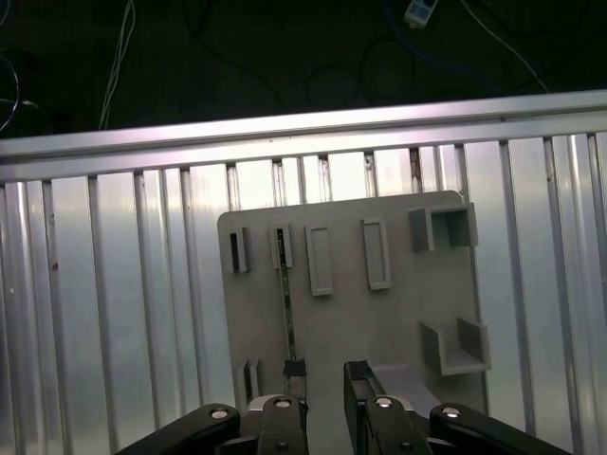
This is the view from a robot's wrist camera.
What distance is the spot at x=133, y=121 from the camera at? Tell me briefly. About 114.5 centimeters.
What's the z-distance of the spot at x=241, y=343 from the camera? Tell me briefly. The depth is 31.2 centimeters.
What distance is the spot at x=320, y=203 from the camera at? Tell me briefly. I'd estimate 31.5 centimeters.
Pick the nearer of the spot at x=181, y=63 and the spot at x=438, y=292. Tell me briefly. It looks like the spot at x=438, y=292 is nearer.
From the viewpoint of this shot, is the spot at x=82, y=109 under 300 centimeters away? Reply YES or NO. YES
Determine whether the spot at x=309, y=345 is located at a distance greater than 60 centimeters from the camera. Reply YES or NO. NO
